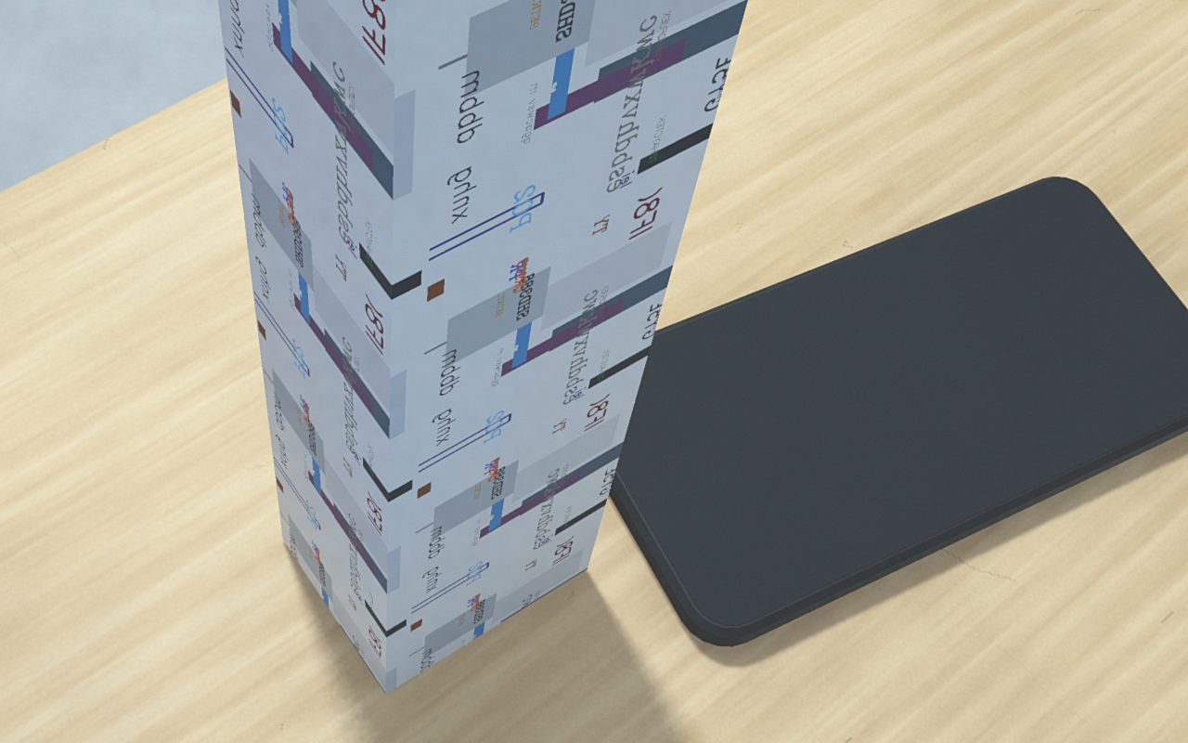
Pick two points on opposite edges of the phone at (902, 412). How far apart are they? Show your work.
True size ≈ 7.2 cm
Edges: (831, 262), (963, 538)
Apparent size = √((963 - 831)² + (538 - 262)²) = 306 px
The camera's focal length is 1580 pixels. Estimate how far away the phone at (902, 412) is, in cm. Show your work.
Depth = focal length × true size / apparent size = 1580 × 7.2 / 306 = 37.2 cm
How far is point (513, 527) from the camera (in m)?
0.282
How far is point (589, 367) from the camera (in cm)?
24.6
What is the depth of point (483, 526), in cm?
27.1
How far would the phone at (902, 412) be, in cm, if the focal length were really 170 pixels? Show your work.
Depth = focal length × true size / apparent size = 170 × 7.2 / 306 = 4.0 cm
